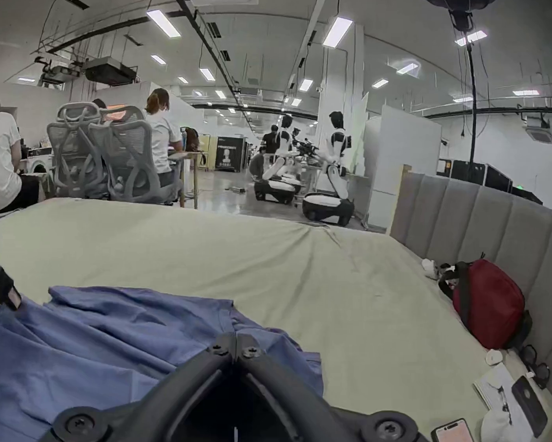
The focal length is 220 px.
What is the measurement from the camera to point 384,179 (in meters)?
2.923

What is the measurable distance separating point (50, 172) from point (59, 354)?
2.264 m

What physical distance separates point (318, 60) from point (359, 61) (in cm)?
134.8

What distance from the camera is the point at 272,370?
7.4 centimetres

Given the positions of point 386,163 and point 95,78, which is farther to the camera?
point 95,78

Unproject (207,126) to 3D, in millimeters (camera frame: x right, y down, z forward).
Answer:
(-2328, -3427, 7283)

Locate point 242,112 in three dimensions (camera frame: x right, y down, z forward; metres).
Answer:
(-1.038, -3.801, 7.188)

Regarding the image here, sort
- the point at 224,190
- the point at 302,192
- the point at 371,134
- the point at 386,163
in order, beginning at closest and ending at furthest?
1. the point at 386,163
2. the point at 371,134
3. the point at 302,192
4. the point at 224,190

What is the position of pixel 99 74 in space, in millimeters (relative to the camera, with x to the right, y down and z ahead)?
(-4878, -4500, 4223)

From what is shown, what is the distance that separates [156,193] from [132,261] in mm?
1086

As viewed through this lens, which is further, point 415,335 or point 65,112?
point 65,112

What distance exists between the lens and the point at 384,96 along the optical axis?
6.219 m

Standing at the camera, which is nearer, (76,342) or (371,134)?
(76,342)

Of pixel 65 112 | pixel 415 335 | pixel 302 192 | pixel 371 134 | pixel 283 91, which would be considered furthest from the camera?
pixel 283 91

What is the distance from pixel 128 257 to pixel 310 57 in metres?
7.472

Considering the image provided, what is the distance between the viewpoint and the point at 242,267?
561 mm

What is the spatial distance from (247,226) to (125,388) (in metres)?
0.744

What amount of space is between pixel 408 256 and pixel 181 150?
1.787 m

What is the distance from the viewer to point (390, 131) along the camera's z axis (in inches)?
107.62

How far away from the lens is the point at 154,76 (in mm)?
5918

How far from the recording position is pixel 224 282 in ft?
1.572

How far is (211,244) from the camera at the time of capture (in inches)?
26.25

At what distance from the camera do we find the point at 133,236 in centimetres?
62.3
